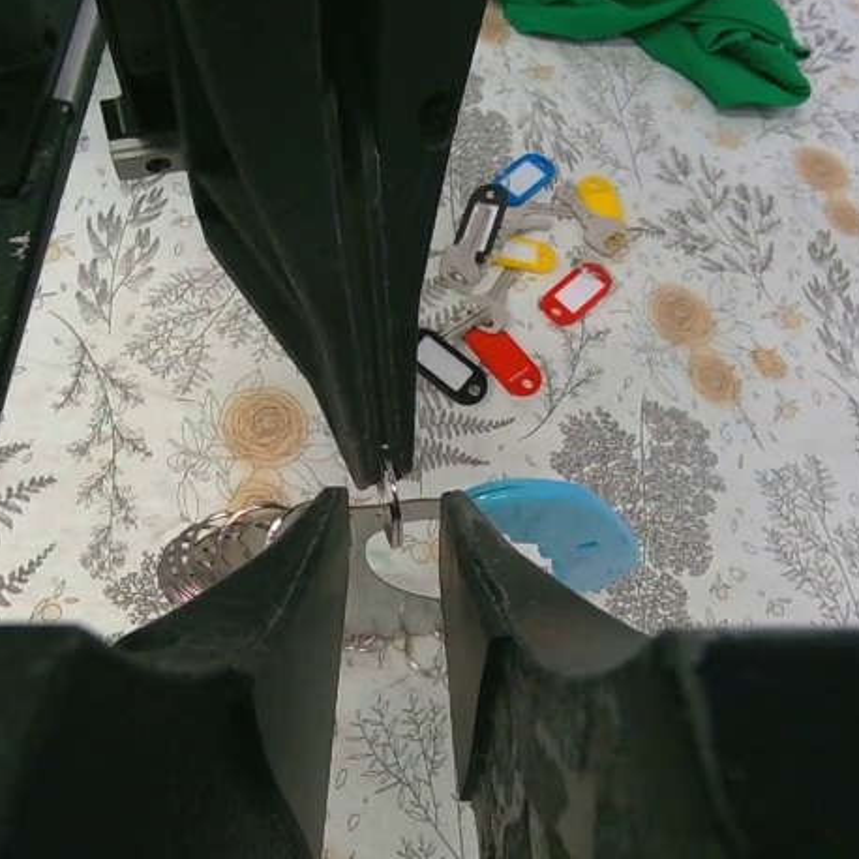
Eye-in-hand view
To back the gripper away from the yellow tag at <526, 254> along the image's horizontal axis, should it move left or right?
left

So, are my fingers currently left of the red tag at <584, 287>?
Yes.

